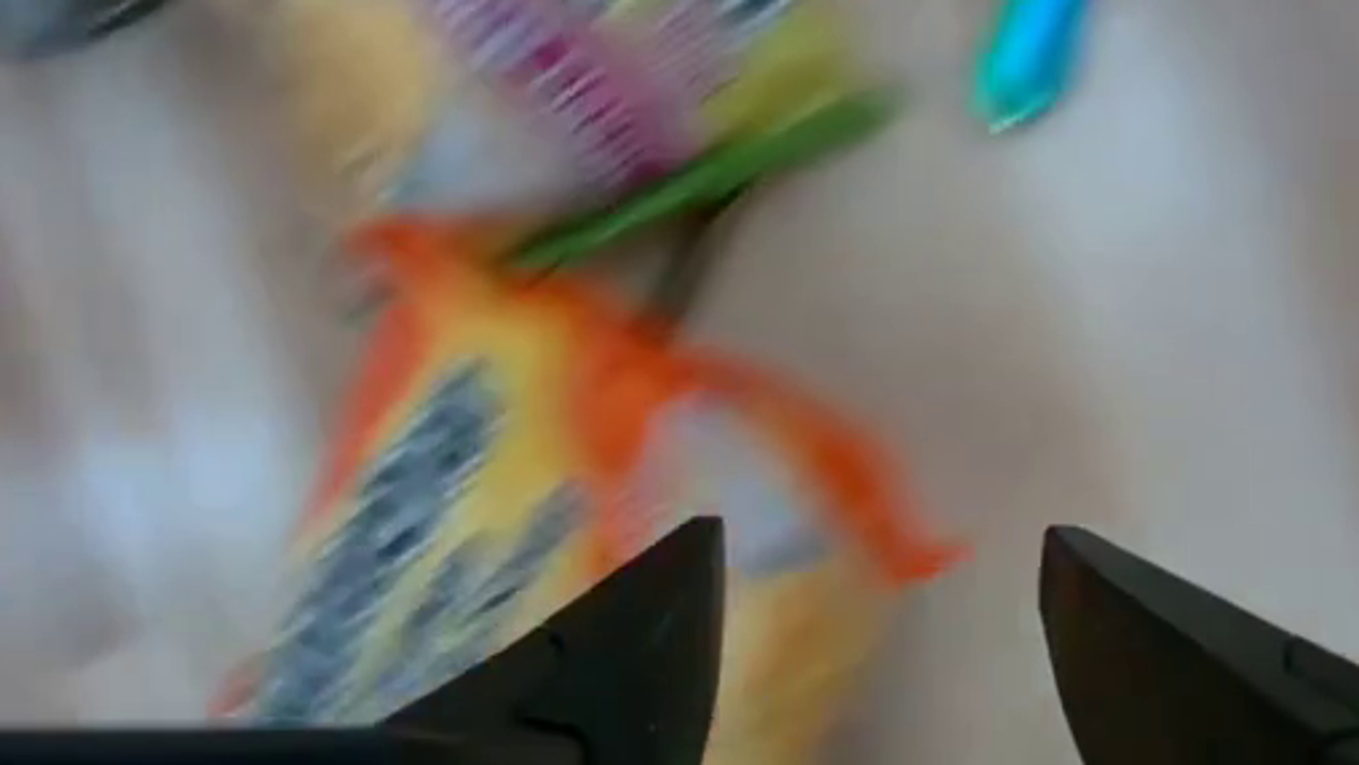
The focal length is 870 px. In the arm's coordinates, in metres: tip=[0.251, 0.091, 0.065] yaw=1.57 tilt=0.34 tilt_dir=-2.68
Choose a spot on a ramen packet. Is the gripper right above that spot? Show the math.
Ramen packet: at (523, 62)
Going straight down, the gripper lands at: (915, 479)
Offset right in the image ≈ -0.067 m
Offset up in the image ≈ 0.076 m
Image right, in the arm's axes = (cos(yaw), sin(yaw)) = (cos(1.57), sin(1.57)) = (0.001, 1.000)
Image up, in the arm's axes = (-sin(yaw), cos(yaw)) = (-1.000, 0.001)
Move = offset right × image right + offset up × image up = -0.067 × (0.001, 1.000) + 0.076 × (-1.000, 0.001) = (-0.076, -0.067) m
Target = tip + move = (0.251, 0.091) + (-0.076, -0.067) = (0.175, 0.024) m
Distance to move = √((-0.076)² + (-0.067)²) = 0.101 m
Lined up (within 0.02 m)? 0.101 ≥ 0.02, so no
